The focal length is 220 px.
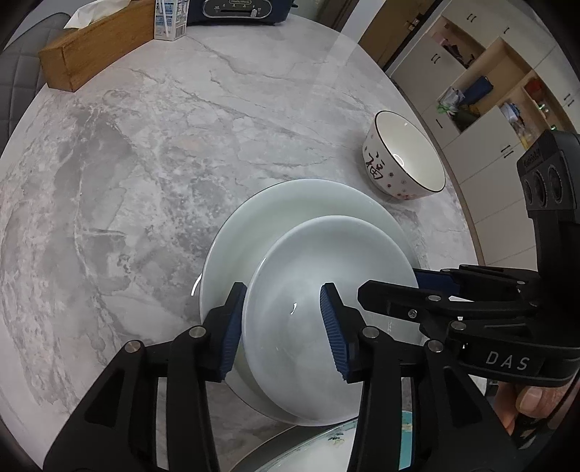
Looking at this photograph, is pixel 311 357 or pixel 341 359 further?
pixel 311 357

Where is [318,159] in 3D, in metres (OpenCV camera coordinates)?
(0.039, -0.082, 0.239)

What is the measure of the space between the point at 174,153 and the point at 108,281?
13.2 cm

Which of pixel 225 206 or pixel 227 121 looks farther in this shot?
pixel 227 121

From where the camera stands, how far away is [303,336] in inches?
5.05

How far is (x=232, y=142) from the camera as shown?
8.40 inches

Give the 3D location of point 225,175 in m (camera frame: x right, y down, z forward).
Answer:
(-0.053, -0.053, 0.198)

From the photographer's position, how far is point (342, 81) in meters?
0.339

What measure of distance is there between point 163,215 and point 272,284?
11.3 centimetres

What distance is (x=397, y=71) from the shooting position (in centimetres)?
215.2

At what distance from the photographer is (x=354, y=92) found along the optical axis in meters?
0.336

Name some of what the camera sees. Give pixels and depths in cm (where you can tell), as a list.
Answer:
- long wooden tissue box (94, 43)
- larger white plate (290, 203): 14.1 cm
- dark appliance (239, 11)
- small drink carton (170, 20)
- smaller white plate (334, 261): 14.1 cm

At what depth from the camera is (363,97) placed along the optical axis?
0.339 meters

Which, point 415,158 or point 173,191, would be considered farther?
point 415,158

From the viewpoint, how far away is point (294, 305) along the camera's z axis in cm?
13.2

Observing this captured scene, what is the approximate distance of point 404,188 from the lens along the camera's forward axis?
0.675ft

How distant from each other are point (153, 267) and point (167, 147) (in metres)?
0.118

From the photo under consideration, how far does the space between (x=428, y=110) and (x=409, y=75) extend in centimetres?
58.5
